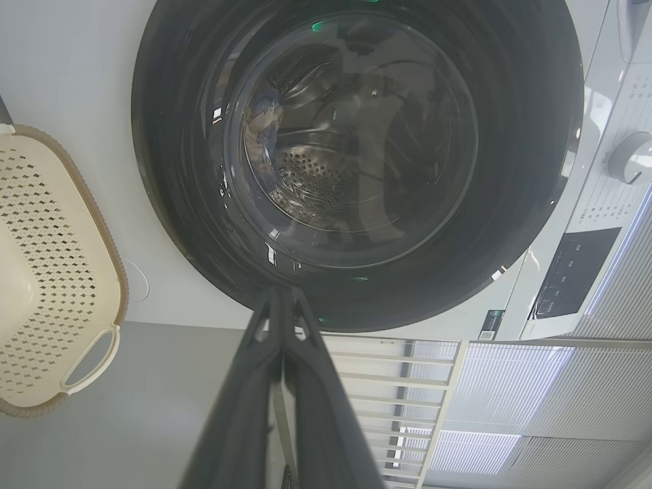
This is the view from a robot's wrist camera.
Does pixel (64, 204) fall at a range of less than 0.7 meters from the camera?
yes
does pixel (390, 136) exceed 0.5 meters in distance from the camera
no
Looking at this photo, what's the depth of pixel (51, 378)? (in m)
roughly 0.348 meters
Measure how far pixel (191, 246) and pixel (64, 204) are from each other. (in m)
roughly 0.162 meters
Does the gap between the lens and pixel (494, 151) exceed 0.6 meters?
no
